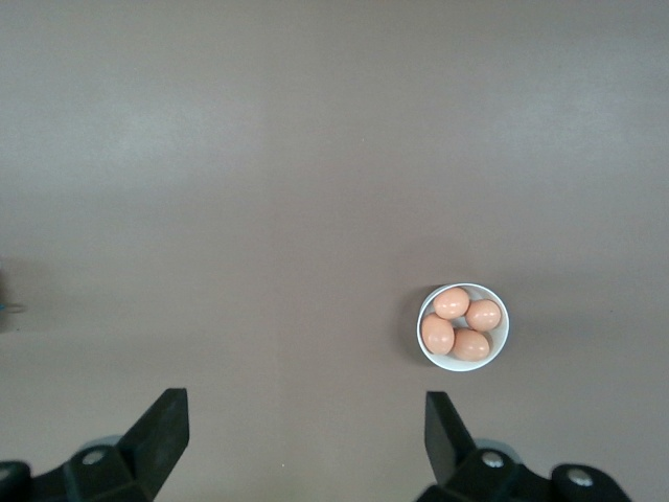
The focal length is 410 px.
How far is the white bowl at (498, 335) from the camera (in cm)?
54.2
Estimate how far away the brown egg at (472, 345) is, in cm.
50.1
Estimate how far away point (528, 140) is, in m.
0.525
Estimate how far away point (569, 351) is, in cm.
57.0
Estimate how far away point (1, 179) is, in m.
0.535
